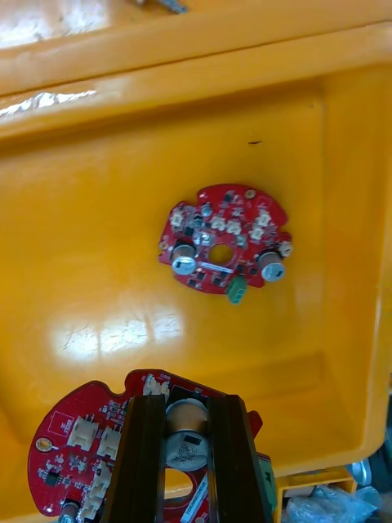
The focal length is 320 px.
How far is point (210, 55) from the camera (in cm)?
13.0
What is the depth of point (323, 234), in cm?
24.1
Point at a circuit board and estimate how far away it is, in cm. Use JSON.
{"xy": [249, 224], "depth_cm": 21.8}
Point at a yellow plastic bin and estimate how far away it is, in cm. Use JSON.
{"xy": [97, 131], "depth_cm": 19.8}
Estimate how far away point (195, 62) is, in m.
0.13
